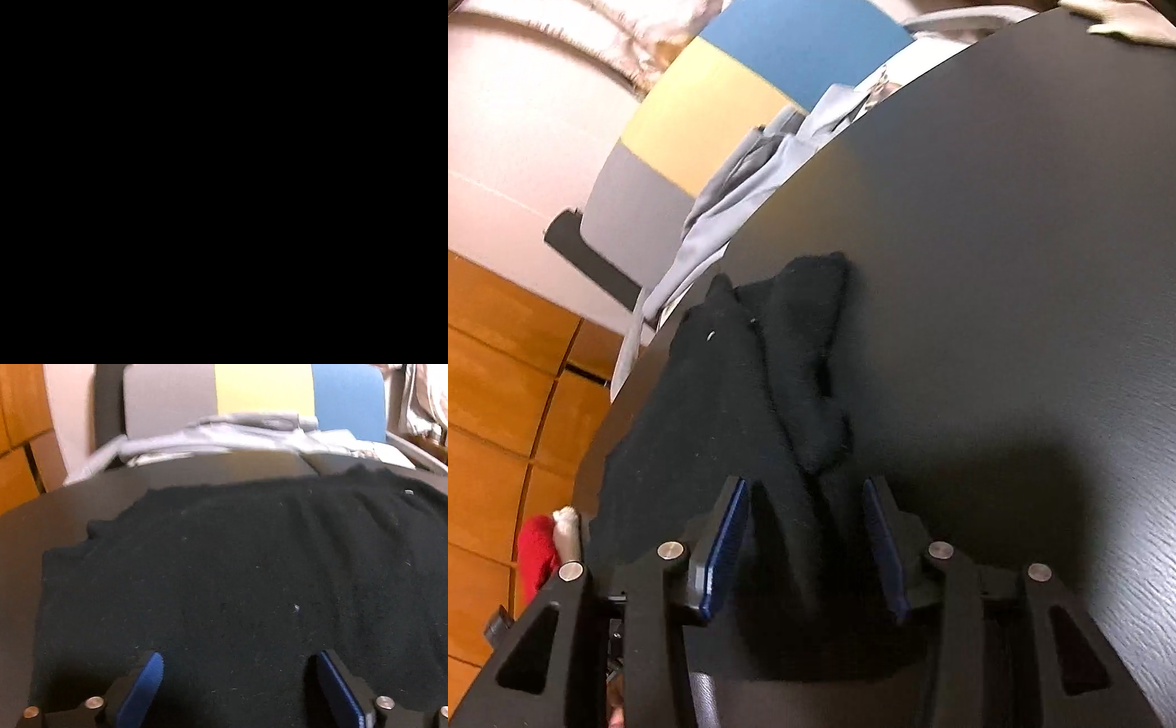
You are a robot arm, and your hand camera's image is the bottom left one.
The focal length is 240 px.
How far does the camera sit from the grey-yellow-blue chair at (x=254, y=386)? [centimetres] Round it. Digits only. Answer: 80
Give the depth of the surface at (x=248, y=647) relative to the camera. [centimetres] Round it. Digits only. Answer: 11
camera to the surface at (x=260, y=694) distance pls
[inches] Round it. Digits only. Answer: 3
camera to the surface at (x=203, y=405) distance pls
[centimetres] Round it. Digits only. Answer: 84
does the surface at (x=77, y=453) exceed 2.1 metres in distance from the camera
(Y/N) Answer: N.
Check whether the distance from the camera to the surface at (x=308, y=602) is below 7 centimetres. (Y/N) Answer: N.
